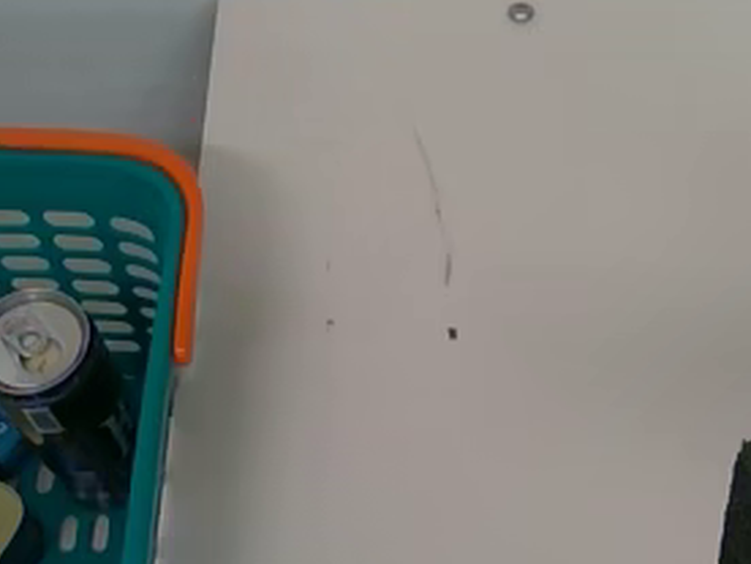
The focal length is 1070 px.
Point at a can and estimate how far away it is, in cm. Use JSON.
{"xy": [42, 358], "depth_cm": 48.3}
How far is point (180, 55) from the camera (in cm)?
64.9
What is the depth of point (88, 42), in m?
0.641
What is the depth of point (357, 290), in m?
0.517
